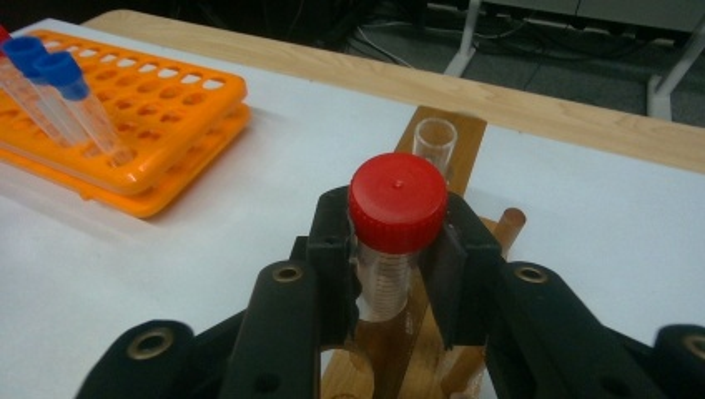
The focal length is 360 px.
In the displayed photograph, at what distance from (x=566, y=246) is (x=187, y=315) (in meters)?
0.23

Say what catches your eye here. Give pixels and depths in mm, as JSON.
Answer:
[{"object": "red-capped tube", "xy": [396, 225], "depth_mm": 75}]

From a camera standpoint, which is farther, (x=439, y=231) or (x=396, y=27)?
(x=396, y=27)

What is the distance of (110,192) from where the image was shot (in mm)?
234

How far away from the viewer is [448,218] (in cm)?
8.7

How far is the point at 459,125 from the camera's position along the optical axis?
0.17 m

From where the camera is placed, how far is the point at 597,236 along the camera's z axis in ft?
0.76

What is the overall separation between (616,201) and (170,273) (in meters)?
0.30

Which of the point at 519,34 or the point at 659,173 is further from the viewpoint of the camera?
the point at 519,34

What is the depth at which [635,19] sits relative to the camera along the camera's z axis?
1.25 m

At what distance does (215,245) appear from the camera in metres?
0.23

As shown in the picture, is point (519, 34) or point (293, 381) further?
point (519, 34)

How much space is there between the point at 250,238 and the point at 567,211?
215mm

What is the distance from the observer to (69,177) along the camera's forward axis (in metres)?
0.24

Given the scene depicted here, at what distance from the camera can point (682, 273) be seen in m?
0.21

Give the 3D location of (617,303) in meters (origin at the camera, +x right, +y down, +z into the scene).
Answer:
(0.150, 0.058, 0.201)

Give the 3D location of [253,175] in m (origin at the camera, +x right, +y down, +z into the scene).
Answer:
(-0.074, -0.019, 0.274)

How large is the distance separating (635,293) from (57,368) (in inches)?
12.51
